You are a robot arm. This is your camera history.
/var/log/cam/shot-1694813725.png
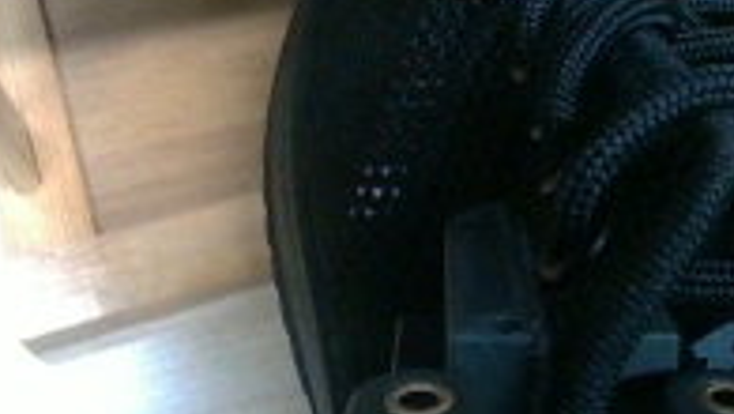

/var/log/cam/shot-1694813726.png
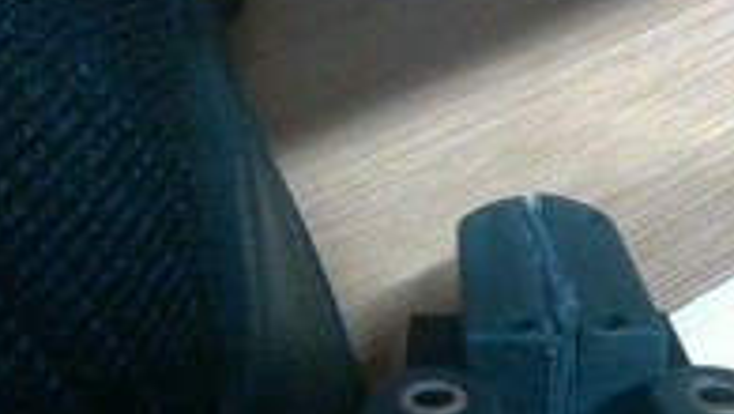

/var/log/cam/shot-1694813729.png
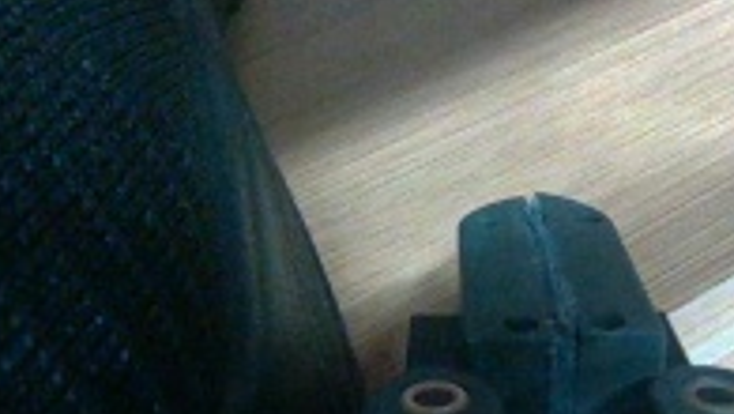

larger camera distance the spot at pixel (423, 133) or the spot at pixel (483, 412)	The spot at pixel (423, 133)
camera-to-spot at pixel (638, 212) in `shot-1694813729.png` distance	0.12 meters
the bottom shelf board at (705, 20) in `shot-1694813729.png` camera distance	0.15 meters
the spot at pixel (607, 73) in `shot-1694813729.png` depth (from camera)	0.14 meters
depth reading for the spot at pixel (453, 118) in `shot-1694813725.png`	0.11 meters
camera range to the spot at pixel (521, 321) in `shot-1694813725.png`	0.08 meters
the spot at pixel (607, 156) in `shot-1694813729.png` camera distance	0.13 meters
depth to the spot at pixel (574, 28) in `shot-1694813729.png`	0.15 meters
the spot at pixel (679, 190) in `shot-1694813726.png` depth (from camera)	0.12 meters
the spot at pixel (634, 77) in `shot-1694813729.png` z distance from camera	0.14 meters
